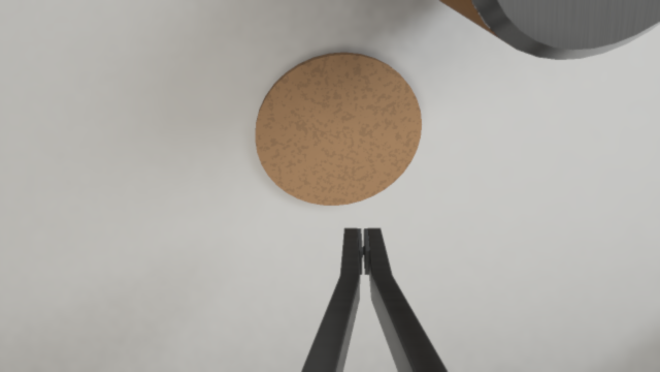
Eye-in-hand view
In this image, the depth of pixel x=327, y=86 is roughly 22.2 centimeters.
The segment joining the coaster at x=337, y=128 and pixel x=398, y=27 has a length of 6.0 centimeters.
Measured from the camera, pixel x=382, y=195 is 27.1 centimeters away.
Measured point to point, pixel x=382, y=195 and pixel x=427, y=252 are 6.4 centimeters apart.
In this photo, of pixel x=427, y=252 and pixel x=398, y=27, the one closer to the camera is pixel x=398, y=27.
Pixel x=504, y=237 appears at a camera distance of 30.6 centimeters.
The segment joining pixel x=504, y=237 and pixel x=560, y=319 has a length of 12.8 centimeters.
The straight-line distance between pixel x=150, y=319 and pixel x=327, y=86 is 21.2 centimeters.
